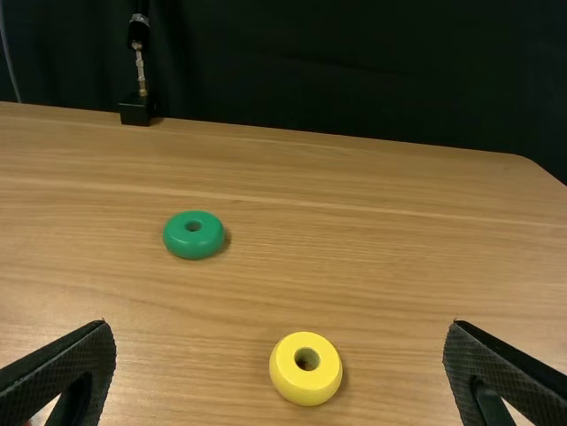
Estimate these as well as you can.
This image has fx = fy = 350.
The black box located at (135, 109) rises 3.4 cm from the table.
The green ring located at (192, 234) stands 2.1 cm high.
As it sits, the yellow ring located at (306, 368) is 2.2 cm tall.
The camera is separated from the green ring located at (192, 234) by 31.9 cm.
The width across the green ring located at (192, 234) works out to 5.6 cm.
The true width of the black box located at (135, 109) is 5.3 cm.
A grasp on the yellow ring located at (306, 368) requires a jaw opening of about 4.7 cm.
